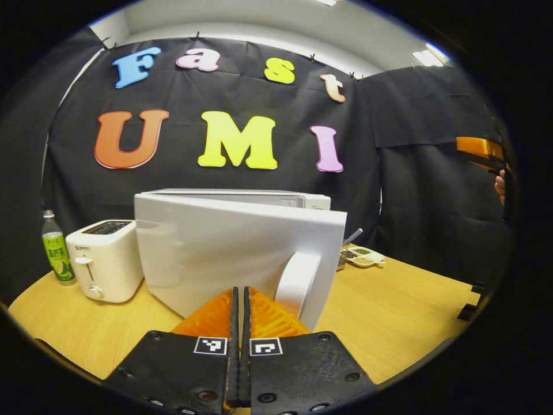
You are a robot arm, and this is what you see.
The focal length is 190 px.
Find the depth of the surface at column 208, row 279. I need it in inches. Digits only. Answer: 7
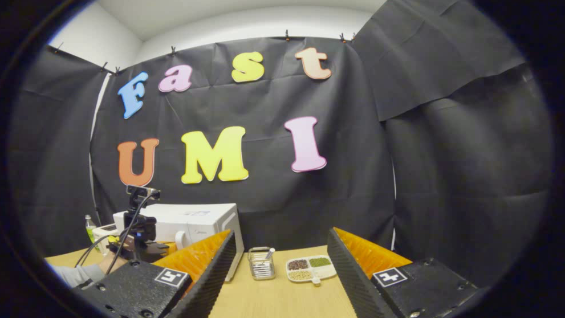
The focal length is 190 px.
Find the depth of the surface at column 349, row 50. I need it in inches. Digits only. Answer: 37
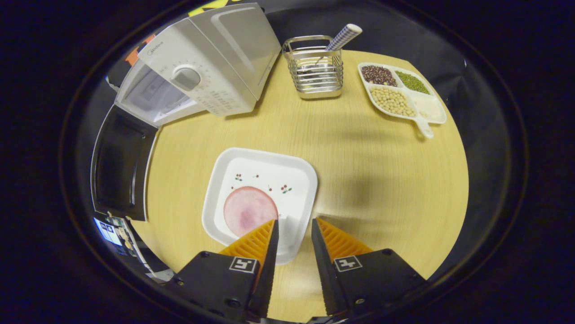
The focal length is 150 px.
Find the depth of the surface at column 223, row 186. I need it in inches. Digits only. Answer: 8
